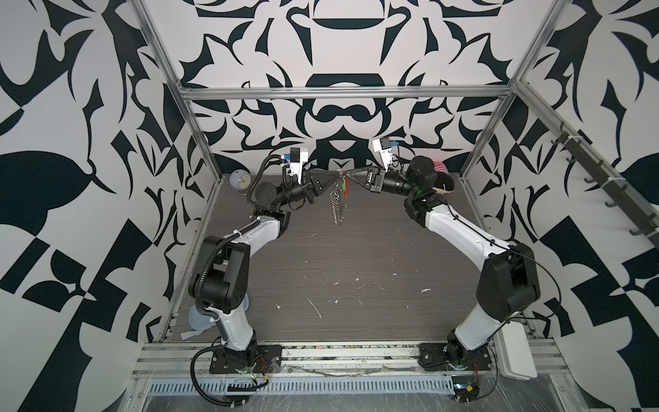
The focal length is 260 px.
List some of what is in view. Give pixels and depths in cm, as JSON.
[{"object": "aluminium frame", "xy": [190, 92], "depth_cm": 95.1}]
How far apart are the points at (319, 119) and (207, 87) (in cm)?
42.9
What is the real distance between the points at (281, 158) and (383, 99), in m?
0.546
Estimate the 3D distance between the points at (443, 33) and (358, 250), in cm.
78.0
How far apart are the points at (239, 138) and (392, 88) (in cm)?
67.2
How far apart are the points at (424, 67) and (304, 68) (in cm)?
41.8
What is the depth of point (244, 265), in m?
0.514
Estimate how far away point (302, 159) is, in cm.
66.6
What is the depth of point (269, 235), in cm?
66.0
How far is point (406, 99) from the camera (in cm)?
101.0
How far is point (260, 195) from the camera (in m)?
0.645
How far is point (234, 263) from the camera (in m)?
0.492
